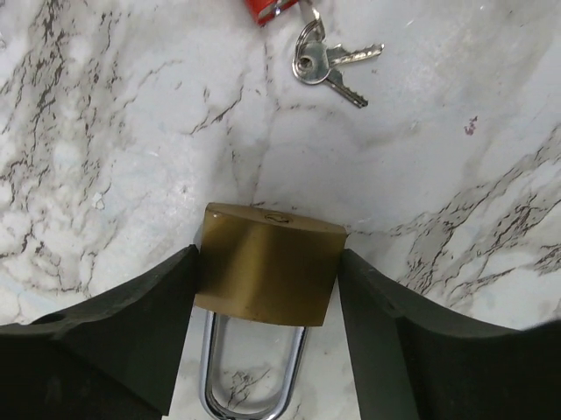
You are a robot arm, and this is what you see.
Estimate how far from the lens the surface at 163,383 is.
11.0 centimeters
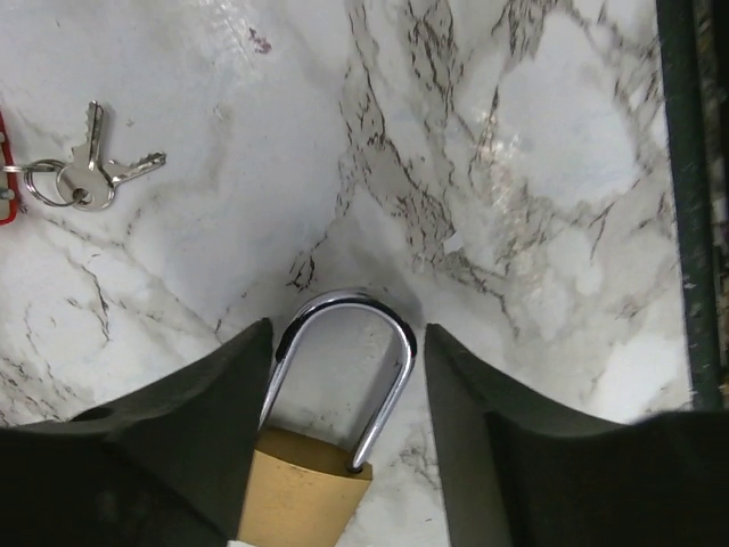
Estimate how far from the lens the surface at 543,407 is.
8.0 centimeters
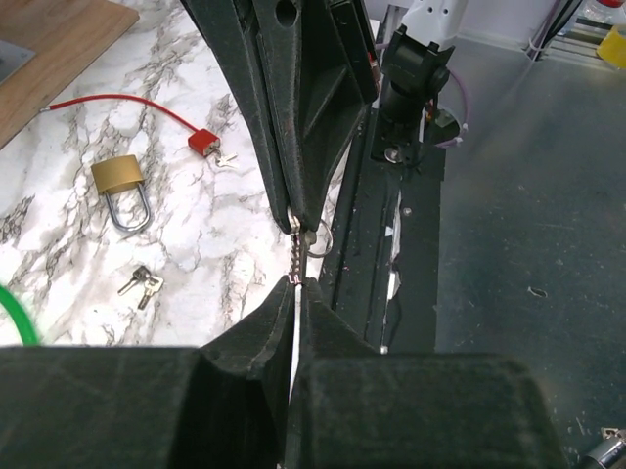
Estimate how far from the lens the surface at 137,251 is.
46.2 centimeters
